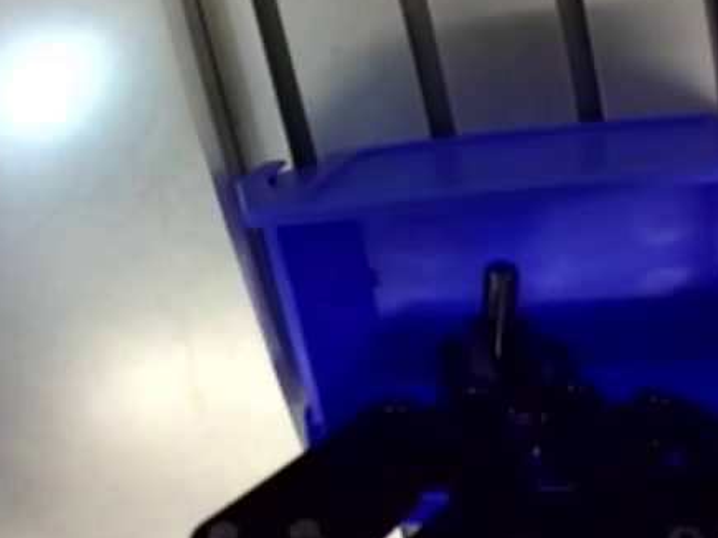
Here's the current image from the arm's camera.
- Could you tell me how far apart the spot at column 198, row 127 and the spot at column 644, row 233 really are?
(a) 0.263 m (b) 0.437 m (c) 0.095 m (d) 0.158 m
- (d)
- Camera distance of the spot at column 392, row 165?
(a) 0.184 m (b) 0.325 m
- (a)
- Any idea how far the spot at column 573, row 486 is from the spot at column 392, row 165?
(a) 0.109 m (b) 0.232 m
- (a)
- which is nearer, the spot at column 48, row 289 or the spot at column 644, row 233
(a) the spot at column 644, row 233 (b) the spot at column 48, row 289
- (a)
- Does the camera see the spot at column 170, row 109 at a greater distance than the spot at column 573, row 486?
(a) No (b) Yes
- (b)
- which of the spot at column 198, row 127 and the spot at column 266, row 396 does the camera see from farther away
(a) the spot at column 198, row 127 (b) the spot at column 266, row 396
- (b)
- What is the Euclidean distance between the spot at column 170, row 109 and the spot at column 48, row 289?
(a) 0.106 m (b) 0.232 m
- (a)
